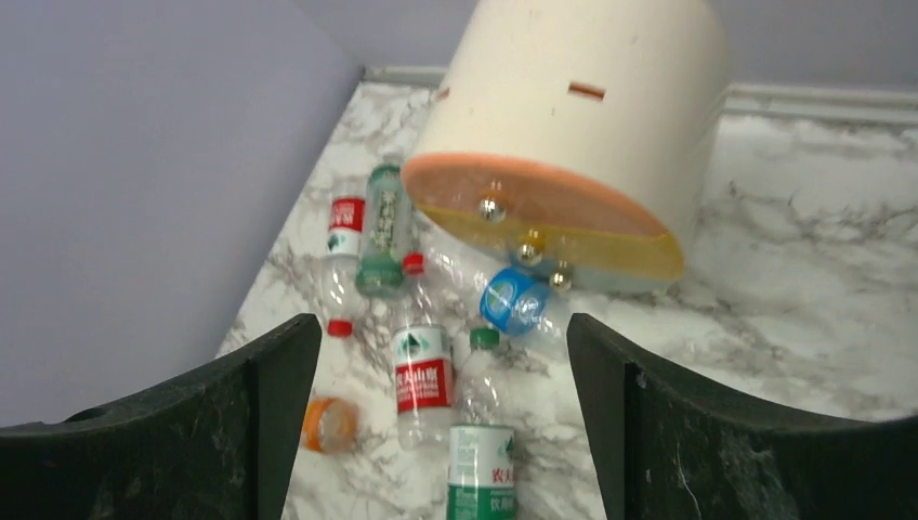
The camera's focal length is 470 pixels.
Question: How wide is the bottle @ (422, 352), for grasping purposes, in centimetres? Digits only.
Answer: 6.2

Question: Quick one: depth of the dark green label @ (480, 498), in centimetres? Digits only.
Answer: 41.6

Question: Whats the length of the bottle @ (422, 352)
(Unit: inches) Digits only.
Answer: 8.8

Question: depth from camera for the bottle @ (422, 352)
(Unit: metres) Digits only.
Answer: 0.505

